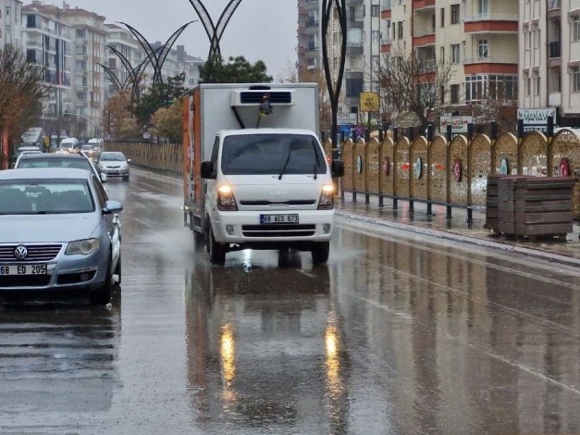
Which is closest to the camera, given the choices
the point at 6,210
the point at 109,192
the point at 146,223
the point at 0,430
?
the point at 0,430

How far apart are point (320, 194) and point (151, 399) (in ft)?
32.5

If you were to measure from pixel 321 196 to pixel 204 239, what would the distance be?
12.0 ft

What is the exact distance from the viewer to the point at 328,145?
139 ft

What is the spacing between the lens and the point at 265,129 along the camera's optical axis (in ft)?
64.3

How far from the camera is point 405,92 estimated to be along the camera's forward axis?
6525cm

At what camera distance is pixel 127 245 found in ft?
74.4

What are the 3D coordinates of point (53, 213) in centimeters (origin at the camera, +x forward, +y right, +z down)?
(1471, -268, -5)

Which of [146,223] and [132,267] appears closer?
[132,267]

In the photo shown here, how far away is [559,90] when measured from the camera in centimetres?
6986

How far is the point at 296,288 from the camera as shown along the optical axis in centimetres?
1579

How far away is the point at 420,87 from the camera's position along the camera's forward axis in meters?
65.1

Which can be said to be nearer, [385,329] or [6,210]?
[385,329]

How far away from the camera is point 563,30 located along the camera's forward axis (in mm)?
68048

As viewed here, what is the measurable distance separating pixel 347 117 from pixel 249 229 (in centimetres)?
3902

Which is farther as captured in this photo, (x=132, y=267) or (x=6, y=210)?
(x=132, y=267)

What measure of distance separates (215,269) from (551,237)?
7.60 metres

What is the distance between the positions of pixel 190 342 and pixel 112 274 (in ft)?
12.0

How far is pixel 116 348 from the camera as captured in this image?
11074 mm

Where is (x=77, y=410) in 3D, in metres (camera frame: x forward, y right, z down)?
(8.37, -1.37, 1.24)

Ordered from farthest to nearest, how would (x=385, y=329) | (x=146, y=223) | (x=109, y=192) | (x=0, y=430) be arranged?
(x=109, y=192), (x=146, y=223), (x=385, y=329), (x=0, y=430)

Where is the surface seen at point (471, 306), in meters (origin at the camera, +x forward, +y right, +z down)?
(13.88, 1.92, 0.95)

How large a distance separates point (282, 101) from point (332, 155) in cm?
1935
